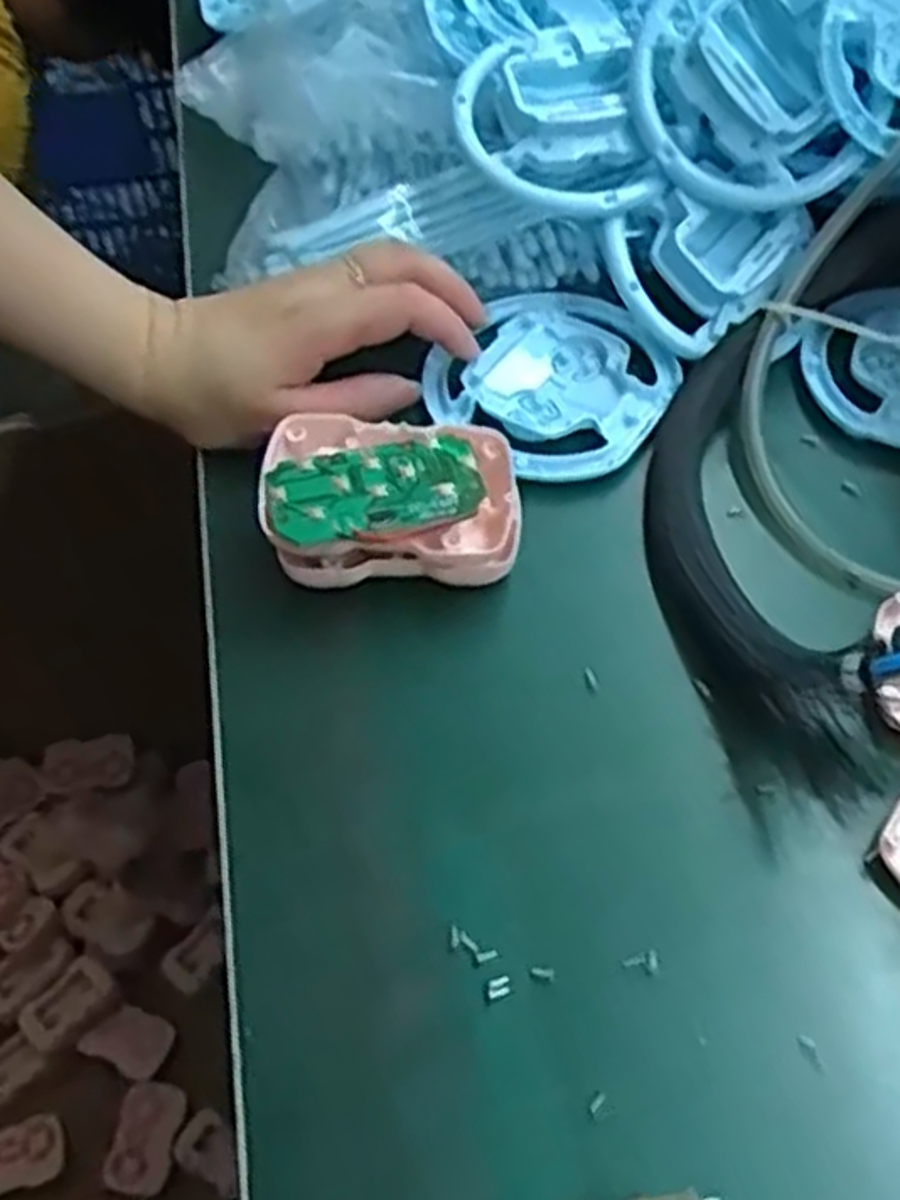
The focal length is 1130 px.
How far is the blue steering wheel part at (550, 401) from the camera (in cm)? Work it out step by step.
Edge pixels: (421, 378), (682, 378)
Real size ≈ 10.9 cm
Size in pixels = 682 - 421 = 261 px
Distance = focal length * real size / size in pixels = 1130 * 10.9 / 261 = 47.2 cm
